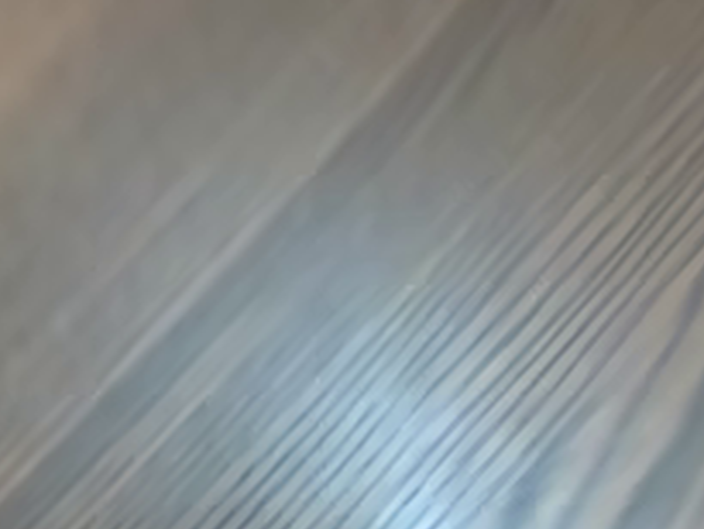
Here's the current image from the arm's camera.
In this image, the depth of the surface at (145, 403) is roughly 11.3 in.
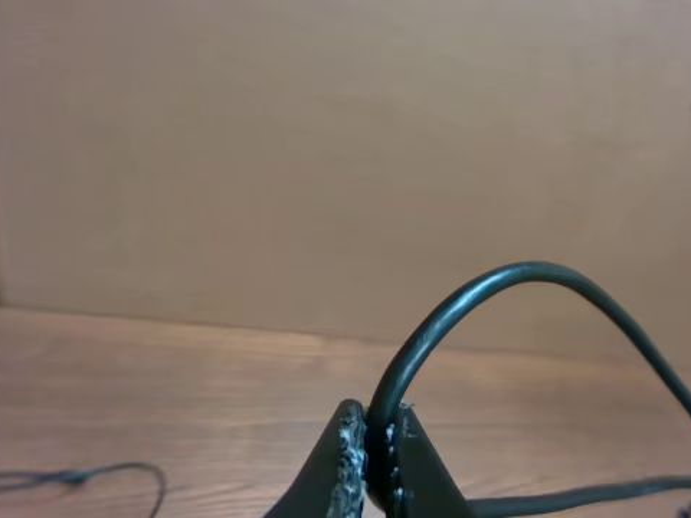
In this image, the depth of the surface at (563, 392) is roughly 33.6 in.
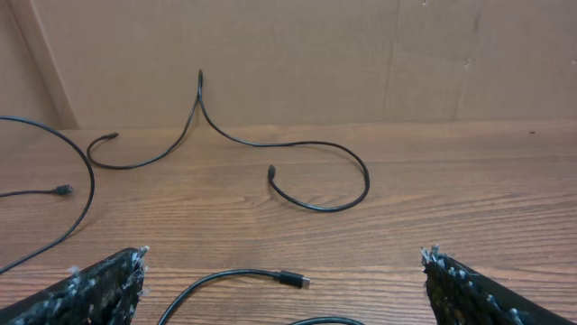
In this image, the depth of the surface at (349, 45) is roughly 21.6 in.
